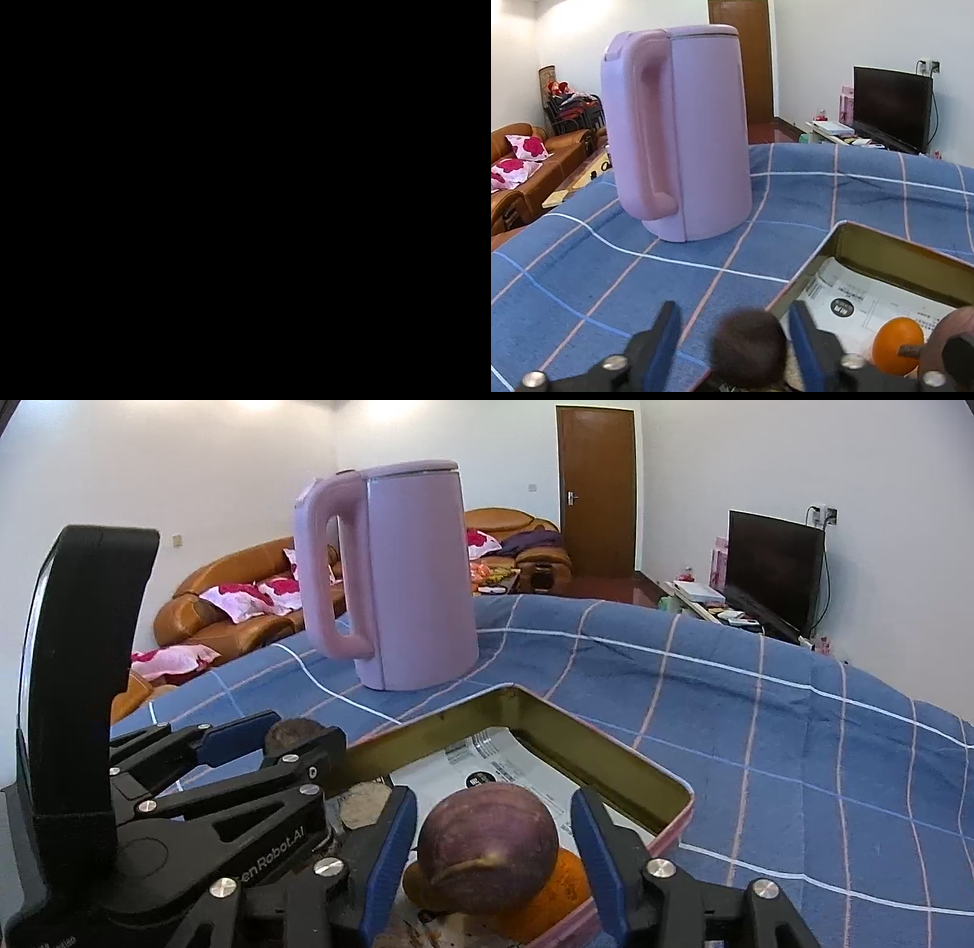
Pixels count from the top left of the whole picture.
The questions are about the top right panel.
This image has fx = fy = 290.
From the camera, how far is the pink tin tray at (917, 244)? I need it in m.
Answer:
From the viewpoint of this photo, the pink tin tray at (917, 244) is 0.181 m away.
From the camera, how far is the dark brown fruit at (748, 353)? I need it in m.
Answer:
From the viewpoint of this photo, the dark brown fruit at (748, 353) is 0.088 m away.
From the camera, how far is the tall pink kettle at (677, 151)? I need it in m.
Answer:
From the viewpoint of this photo, the tall pink kettle at (677, 151) is 0.251 m away.
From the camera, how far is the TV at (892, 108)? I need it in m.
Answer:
From the viewpoint of this photo, the TV at (892, 108) is 1.513 m away.
